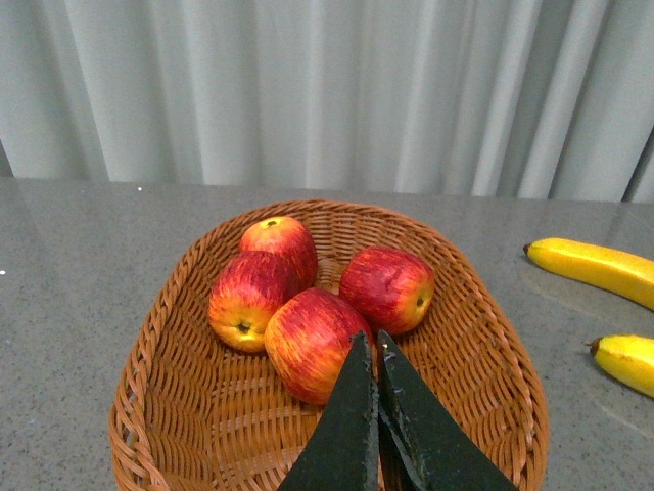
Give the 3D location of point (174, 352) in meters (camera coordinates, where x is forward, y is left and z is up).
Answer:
(0.272, 0.102, -0.067)

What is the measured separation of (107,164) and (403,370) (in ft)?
2.20

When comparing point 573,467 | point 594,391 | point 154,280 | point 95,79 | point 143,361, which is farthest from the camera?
point 95,79

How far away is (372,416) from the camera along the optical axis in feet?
0.25

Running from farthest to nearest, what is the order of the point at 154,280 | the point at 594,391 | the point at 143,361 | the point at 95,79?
the point at 95,79 > the point at 154,280 > the point at 594,391 > the point at 143,361

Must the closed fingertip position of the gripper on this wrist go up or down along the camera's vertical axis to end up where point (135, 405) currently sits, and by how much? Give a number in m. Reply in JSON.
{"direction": "down", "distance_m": 0.058}

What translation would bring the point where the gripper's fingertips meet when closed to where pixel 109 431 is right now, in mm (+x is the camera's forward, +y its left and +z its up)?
(93, 113, -65)

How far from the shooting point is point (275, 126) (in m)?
0.62

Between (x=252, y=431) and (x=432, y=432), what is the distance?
221 millimetres

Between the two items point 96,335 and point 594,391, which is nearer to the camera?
point 594,391

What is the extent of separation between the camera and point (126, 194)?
609 mm

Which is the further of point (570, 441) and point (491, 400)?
point (570, 441)

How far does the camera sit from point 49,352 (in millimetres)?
326

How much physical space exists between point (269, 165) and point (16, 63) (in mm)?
371

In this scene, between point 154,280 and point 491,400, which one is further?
point 154,280

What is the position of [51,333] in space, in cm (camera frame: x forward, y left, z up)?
(34.5, 23.5, -7.0)

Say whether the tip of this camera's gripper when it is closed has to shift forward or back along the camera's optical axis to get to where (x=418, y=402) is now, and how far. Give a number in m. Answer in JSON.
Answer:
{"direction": "back", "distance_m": 0.029}

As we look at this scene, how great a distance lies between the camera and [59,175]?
65.2cm

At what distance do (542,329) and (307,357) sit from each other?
0.24 meters

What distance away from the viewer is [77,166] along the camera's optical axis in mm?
670

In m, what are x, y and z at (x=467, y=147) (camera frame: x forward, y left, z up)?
(0.620, -0.214, 0.158)

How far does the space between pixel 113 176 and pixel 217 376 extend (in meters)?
0.47

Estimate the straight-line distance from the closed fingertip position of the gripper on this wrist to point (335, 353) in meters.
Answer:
0.15

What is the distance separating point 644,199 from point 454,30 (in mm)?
403

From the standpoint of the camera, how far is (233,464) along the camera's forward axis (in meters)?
0.24

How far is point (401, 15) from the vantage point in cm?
53.4

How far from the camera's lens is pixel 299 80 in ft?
1.86
